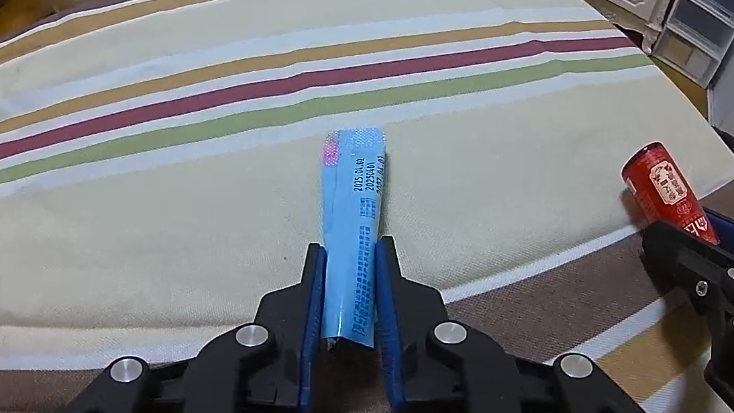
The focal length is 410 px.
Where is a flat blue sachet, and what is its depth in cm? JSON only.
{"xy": [352, 219], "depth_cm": 12.8}
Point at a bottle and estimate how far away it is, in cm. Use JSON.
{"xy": [668, 196], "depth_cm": 12.1}
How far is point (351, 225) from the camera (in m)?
0.13
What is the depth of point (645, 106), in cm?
18.8
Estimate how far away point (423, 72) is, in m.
0.20
